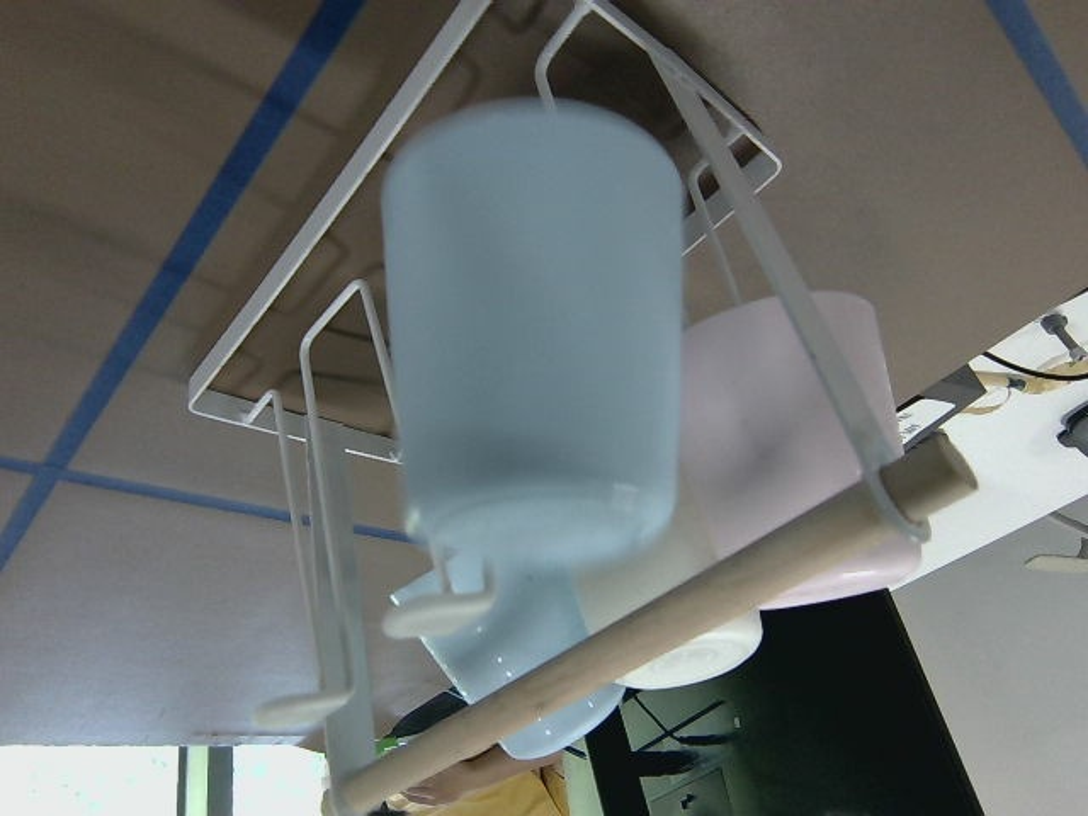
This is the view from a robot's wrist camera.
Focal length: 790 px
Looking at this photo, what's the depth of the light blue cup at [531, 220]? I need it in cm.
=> about 17 centimeters
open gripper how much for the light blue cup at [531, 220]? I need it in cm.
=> about 7 centimeters
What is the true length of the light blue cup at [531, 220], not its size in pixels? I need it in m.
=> about 0.10 meters
